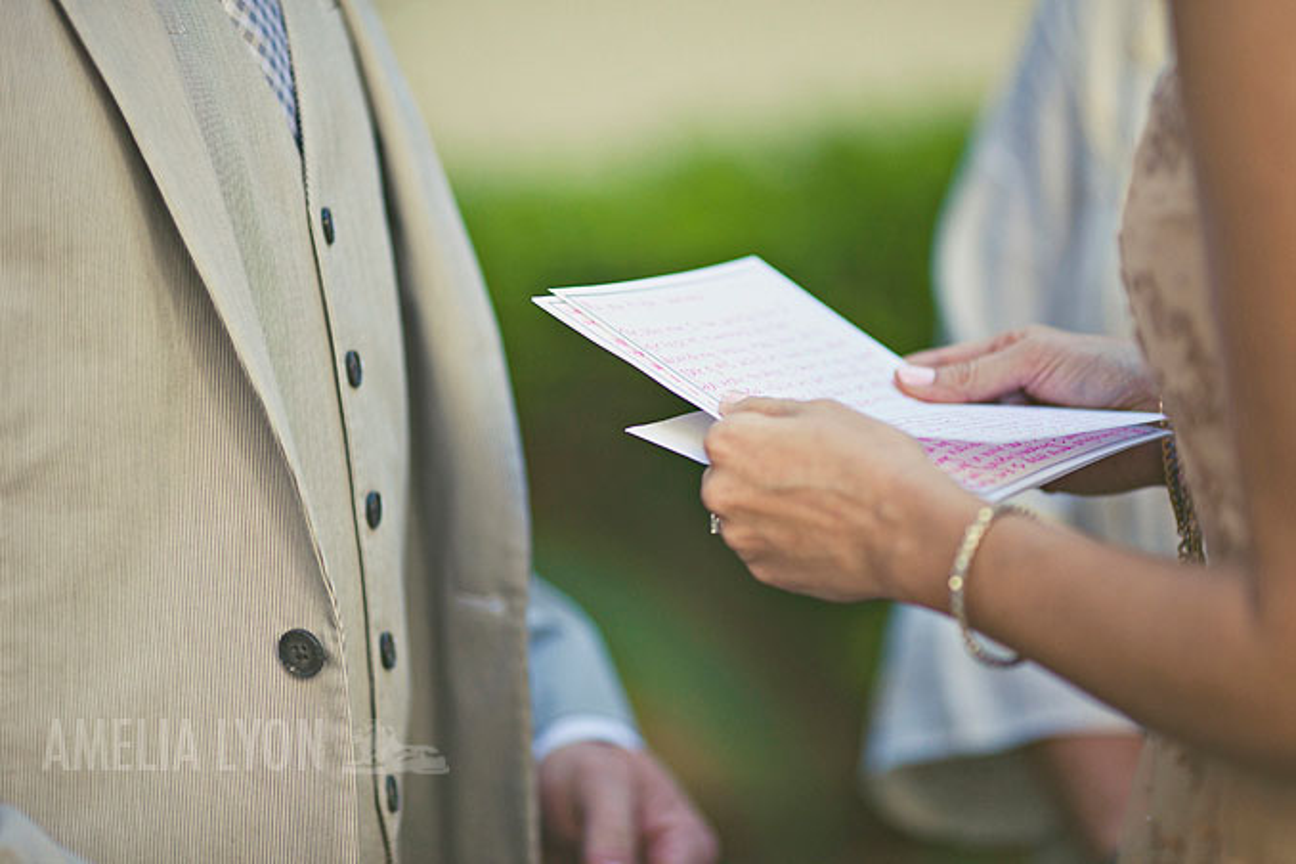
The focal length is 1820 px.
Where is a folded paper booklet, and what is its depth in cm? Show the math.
Pixel: (820, 362)
Edges: (534, 299), (1159, 436)
Apparent size = sqrt((1159 - 534)^2 + (436 - 299)^2) = 640 px
Real size ≈ 23.6 cm
Depth = focal length * real size / apparent size = 1820 * 23.6 / 640 = 67.1 cm
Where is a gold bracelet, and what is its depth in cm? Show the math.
Pixel: (962, 585)
Edges: (975, 660), (977, 511)
Apparent size = sqrt((977 - 975)^2 + (660 - 511)^2) = 149 px
Real size ≈ 4.7 cm
Depth = focal length * real size / apparent size = 1820 * 4.7 / 149 = 57.4 cm
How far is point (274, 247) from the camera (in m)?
0.679
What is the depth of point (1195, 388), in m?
0.582
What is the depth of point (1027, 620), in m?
0.568
